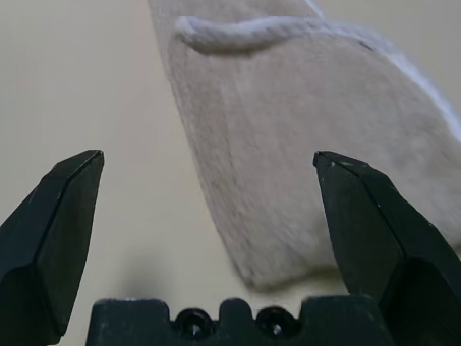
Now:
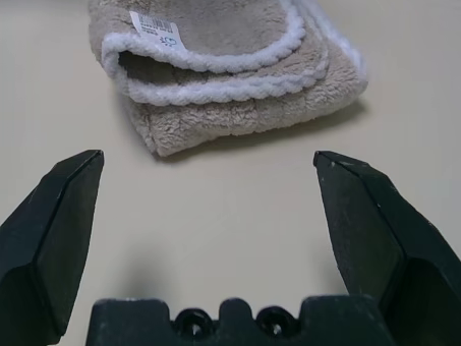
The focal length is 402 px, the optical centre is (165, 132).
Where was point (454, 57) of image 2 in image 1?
[458, 68]
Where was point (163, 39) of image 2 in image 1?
moved
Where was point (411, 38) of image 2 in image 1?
[416, 47]
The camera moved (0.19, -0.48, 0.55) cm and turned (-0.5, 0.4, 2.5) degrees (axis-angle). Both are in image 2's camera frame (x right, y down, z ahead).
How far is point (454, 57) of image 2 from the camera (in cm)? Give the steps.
Match in image 1: (458, 68)
Lens distortion: small
Corrected for the turn = (458, 68) rotated by (0.5, -0.4, -2.5) degrees = (451, 52)
Parallax in y = 52 - 57 = -5 px, too small to triangulate
Depth ≈ 27.2 cm
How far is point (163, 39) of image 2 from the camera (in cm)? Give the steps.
Match in image 1: it moved, so can't triangulate
Depth ≈ 19.2 cm
